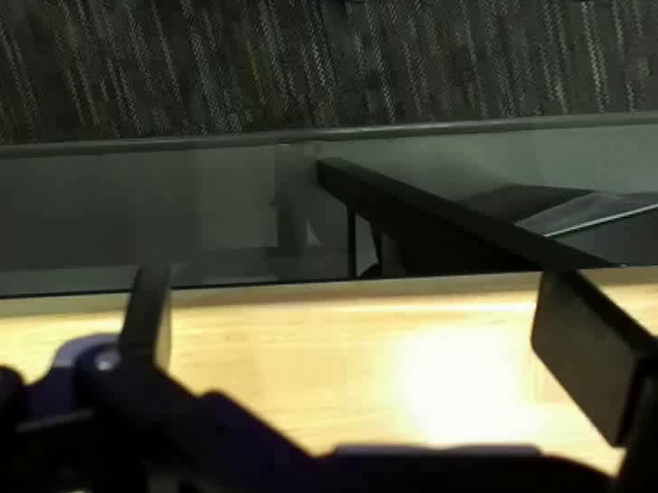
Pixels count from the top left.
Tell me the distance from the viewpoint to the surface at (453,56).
~132.1 cm
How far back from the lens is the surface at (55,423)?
~10.4 cm
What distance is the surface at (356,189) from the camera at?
~97.0 cm
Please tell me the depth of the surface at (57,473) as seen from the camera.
~10.8 cm
